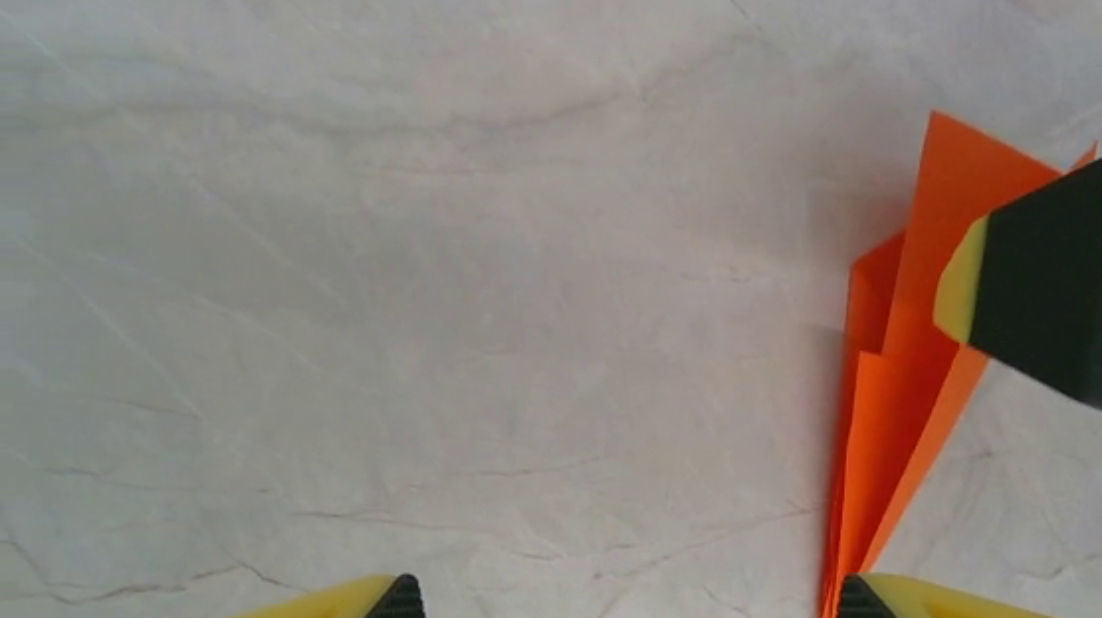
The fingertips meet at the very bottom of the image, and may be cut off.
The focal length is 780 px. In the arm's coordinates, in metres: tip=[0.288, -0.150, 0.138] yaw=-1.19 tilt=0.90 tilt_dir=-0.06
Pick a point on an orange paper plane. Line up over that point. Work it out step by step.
Orange paper plane: pixel (908, 379)
Where the gripper would land: (397, 604)
Offset right in the picture ~ 0.162 m
Offset up in the picture ~ 0.071 m
Picture right, in the arm's axes = (cos(yaw), sin(yaw)) = (cos(-1.19), sin(-1.19)) = (0.372, -0.928)
Picture up, in the arm's axes = (-sin(yaw), cos(yaw)) = (0.928, 0.372)
Move = offset right * picture right + offset up * picture up = 0.162 * (0.372, -0.928) + 0.071 * (0.928, 0.372) = (0.126, -0.124) m
Goal = tip + move = (0.288, -0.150) + (0.126, -0.124) = (0.414, -0.274) m
Length of the move = sqrt(0.126**2 + (-0.124)**2) = 0.177 m
Lined up before the move (within 0.02 m)? 0.177 >= 0.02, so no
